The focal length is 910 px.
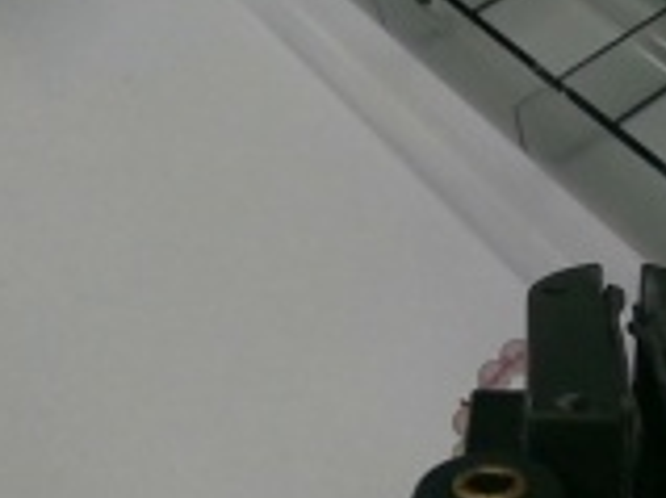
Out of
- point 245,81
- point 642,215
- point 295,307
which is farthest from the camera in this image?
point 245,81

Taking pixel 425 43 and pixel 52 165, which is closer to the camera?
pixel 425 43

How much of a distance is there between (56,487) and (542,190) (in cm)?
12.4

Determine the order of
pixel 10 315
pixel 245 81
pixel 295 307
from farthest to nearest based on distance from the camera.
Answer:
pixel 245 81
pixel 10 315
pixel 295 307

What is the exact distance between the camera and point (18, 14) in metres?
0.312

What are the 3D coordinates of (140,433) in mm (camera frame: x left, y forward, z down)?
(39, 206, 40)

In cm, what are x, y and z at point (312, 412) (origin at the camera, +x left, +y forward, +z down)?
(0.3, 19.6, 3.4)

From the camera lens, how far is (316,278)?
8.51 inches

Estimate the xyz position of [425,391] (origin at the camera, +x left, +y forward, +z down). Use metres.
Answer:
(-0.020, 0.190, 0.030)

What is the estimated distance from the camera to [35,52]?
29.7cm

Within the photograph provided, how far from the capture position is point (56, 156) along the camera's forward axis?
0.267 meters

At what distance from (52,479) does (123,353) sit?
0.031 meters

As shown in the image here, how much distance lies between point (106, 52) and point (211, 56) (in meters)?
0.035

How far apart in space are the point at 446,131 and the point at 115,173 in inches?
3.47

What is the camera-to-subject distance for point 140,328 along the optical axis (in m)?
0.223

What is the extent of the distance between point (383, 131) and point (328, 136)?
0.048 ft

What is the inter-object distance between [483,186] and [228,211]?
0.210 ft

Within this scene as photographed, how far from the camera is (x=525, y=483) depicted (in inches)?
2.69

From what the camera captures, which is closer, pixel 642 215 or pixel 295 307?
pixel 642 215

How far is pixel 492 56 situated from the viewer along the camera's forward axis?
188mm

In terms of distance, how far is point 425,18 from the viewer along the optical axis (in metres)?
0.213

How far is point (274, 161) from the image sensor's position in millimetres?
242

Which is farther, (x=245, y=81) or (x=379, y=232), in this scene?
(x=245, y=81)
